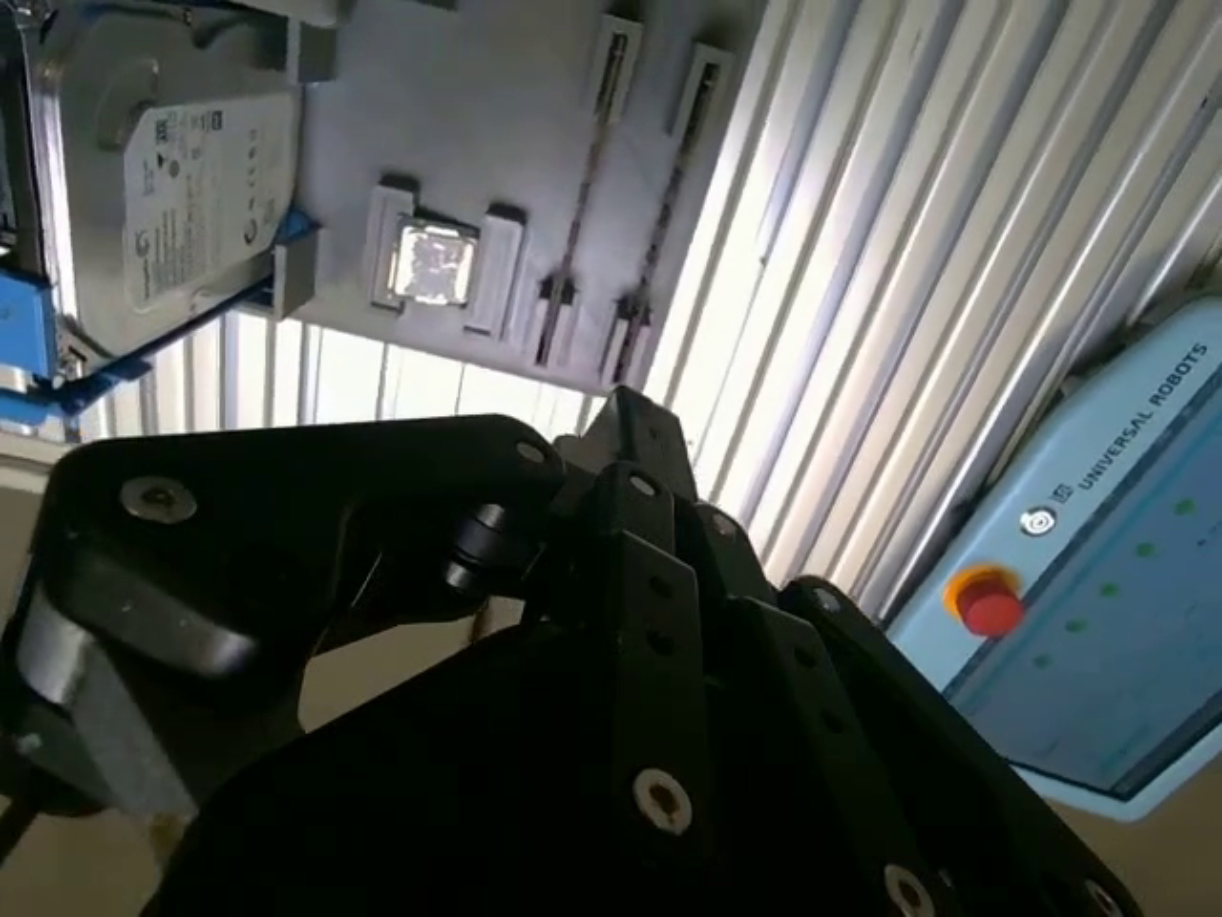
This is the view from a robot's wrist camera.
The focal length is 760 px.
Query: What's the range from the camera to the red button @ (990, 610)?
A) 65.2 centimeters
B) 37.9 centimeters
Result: B) 37.9 centimeters
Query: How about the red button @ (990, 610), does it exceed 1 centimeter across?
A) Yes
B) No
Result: A) Yes
